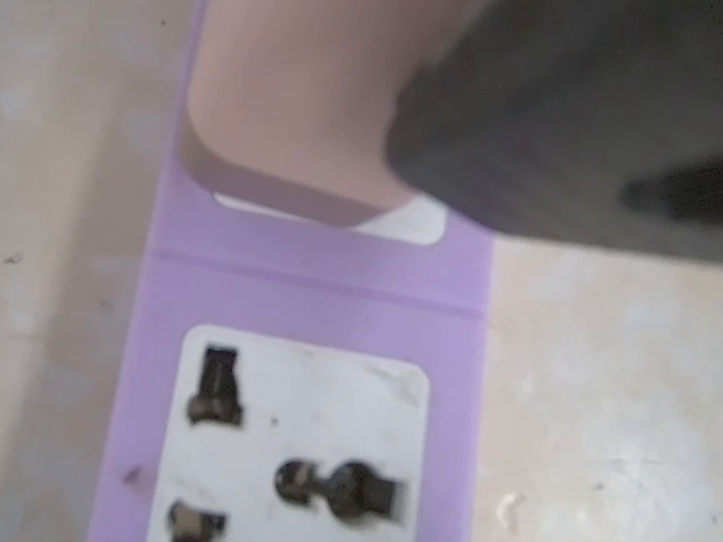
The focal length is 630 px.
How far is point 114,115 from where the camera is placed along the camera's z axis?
4.16 inches

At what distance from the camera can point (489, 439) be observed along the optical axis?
11.5 centimetres

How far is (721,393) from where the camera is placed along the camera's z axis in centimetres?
12.8

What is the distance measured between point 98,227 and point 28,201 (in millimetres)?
13

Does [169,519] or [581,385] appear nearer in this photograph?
[169,519]

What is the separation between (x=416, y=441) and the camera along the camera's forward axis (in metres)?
0.079

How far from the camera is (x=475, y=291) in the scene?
0.084 m

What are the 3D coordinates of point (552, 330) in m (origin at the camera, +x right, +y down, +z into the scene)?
(0.032, 0.009, 0.121)

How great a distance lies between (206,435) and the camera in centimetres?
7.2

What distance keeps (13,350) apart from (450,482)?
0.070 m

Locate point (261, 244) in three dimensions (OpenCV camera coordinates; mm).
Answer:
(-13, -3, 78)

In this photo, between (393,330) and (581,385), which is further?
(581,385)

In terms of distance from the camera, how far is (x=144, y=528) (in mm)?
70

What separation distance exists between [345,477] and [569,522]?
0.185ft

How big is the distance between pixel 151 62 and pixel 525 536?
10.0 centimetres

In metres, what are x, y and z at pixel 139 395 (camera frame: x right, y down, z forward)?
(-0.026, 0.014, 0.072)

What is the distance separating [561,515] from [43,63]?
0.115 meters

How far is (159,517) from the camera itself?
0.070 meters

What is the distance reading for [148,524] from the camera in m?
0.070
